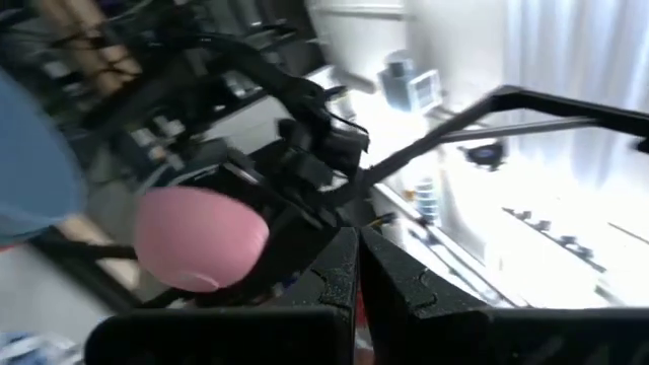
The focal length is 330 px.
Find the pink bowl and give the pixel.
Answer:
(198, 238)

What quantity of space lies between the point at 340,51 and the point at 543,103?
3843 mm

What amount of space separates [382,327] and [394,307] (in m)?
0.013

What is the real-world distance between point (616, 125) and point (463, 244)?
9.646ft

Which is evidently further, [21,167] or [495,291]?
[495,291]

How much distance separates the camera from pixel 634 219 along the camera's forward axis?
1859 mm

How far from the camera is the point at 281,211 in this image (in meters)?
0.466

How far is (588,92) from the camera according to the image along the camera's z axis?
1.640 metres

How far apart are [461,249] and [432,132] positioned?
2879 millimetres

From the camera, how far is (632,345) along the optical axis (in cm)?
3.6

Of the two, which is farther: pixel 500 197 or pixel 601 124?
pixel 500 197

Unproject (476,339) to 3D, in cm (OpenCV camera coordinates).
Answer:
(1.7, 1.8, 3.8)

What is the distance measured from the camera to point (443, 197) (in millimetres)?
3413

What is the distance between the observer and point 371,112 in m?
3.963

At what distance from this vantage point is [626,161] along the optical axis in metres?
1.772

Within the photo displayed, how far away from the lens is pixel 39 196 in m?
0.193

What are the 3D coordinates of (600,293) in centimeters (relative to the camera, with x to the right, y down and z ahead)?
(185.1, 73.1, 220.4)

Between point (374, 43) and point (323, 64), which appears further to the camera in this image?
point (323, 64)
